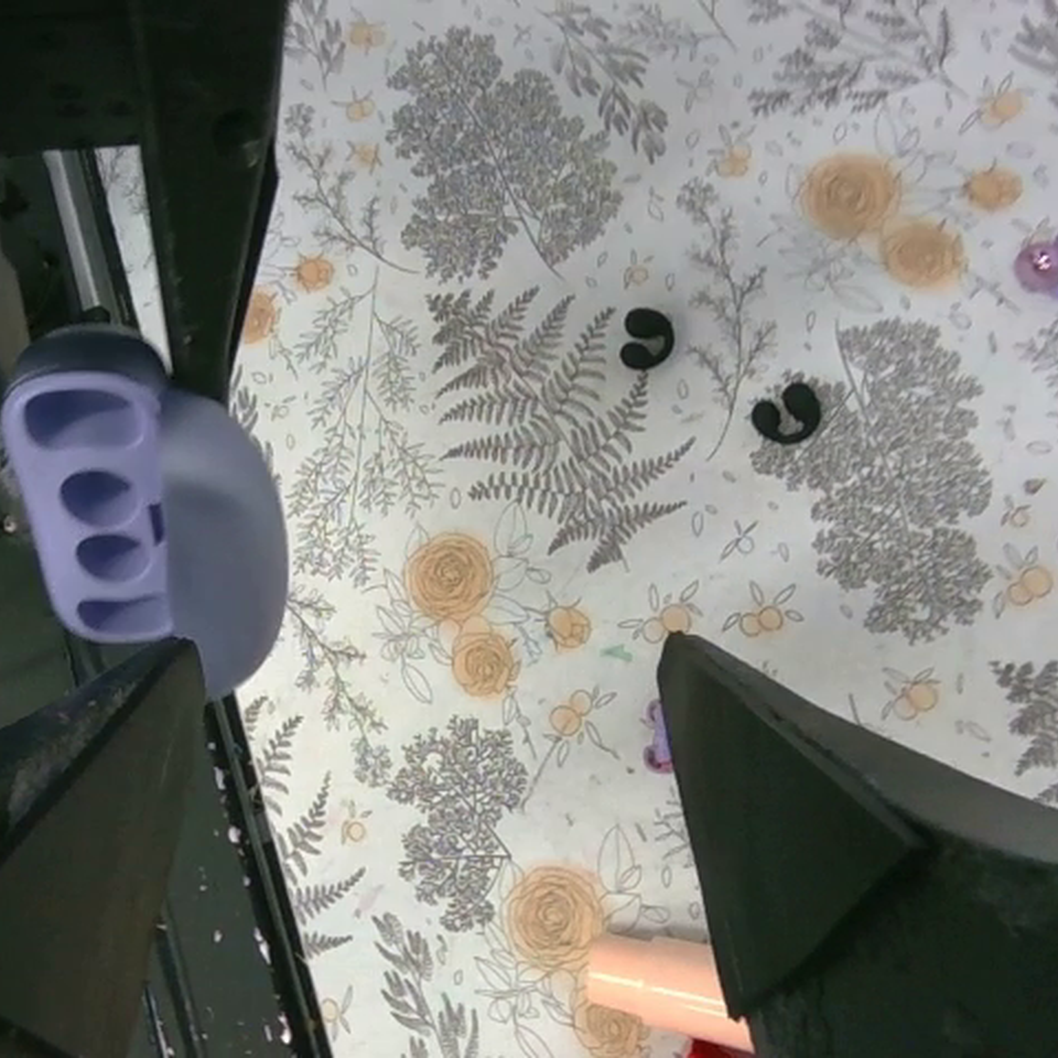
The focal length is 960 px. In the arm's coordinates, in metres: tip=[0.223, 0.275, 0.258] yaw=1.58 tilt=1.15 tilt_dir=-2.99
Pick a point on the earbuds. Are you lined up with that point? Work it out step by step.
Earbuds: pixel (1054, 263)
Going straight down, the gripper lands at: (622, 738)
Gap right in the image: about 0.178 m
Gap up in the image: about 0.176 m
Image right, in the arm's axes = (cos(yaw), sin(yaw)) = (cos(1.58), sin(1.58)) = (-0.009, 1.000)
Image up, in the arm's axes = (-sin(yaw), cos(yaw)) = (-1.000, -0.009)
Move = gap right * image right + gap up * image up = 0.178 * (-0.009, 1.000) + 0.176 * (-1.000, -0.009) = (-0.178, 0.176) m
Target = tip + move = (0.223, 0.275) + (-0.178, 0.176) = (0.045, 0.451) m
Distance to move = sqrt((-0.178)^2 + 0.176^2) = 0.250 m
Lined up (within 0.02 m)? 0.250 >= 0.02, so no
